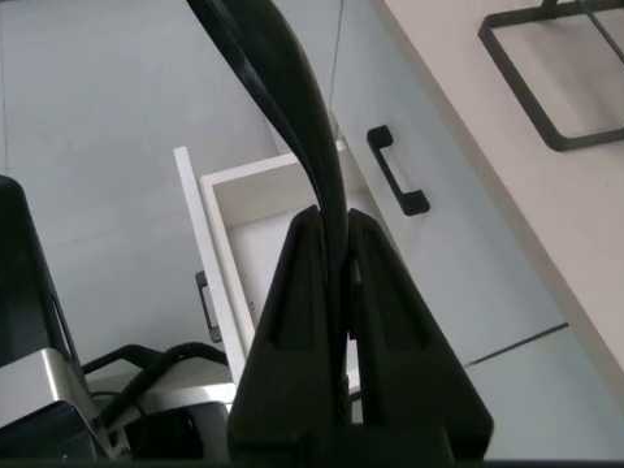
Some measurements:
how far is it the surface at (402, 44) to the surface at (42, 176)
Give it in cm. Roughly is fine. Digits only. 124
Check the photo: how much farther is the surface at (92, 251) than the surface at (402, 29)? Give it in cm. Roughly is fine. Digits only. 78
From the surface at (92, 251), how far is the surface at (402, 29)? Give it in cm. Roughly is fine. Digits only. 104
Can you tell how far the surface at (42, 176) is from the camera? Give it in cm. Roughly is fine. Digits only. 121
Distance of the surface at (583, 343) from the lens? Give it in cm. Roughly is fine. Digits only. 23
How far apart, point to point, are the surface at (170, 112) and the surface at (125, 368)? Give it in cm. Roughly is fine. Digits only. 81
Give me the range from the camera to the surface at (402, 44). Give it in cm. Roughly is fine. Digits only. 32
